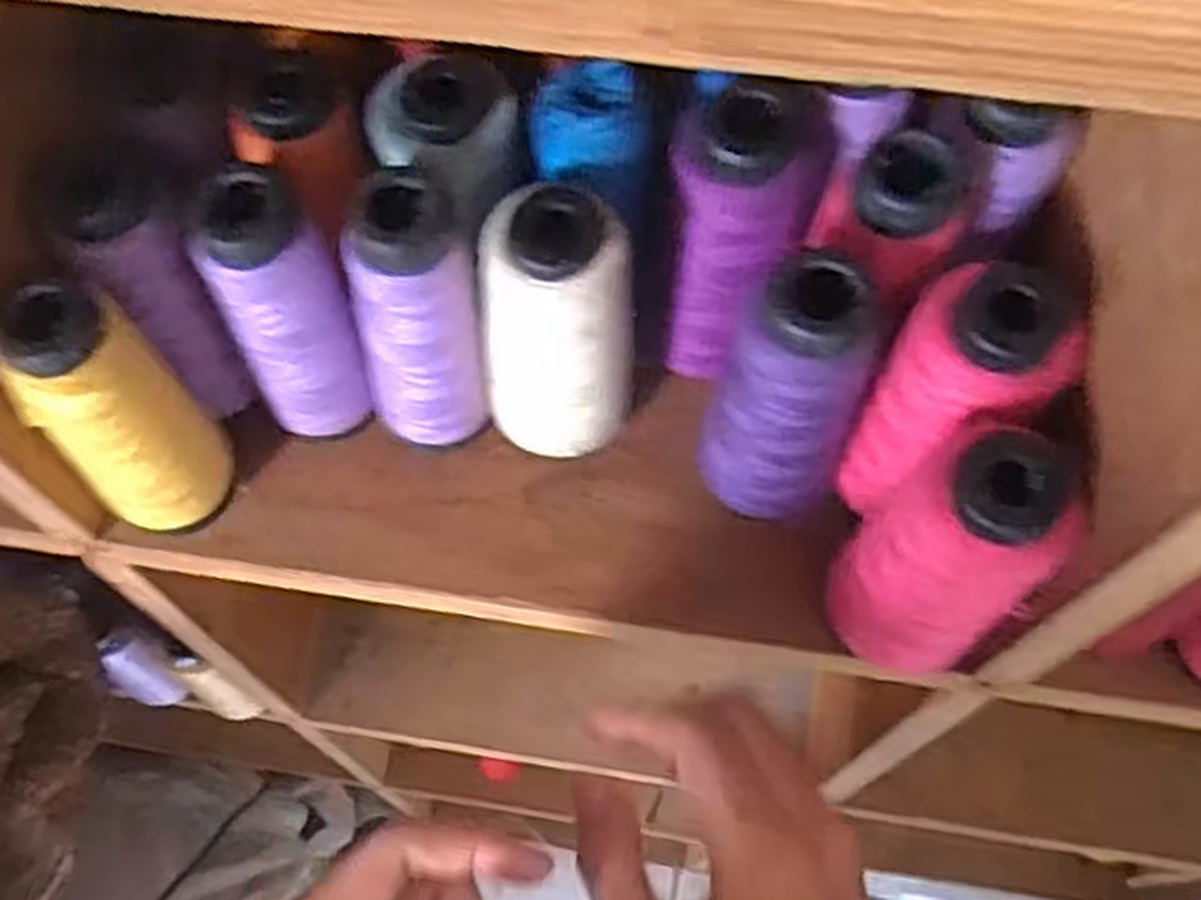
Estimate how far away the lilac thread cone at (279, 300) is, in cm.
36.5
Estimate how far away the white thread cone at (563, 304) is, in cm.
35.9
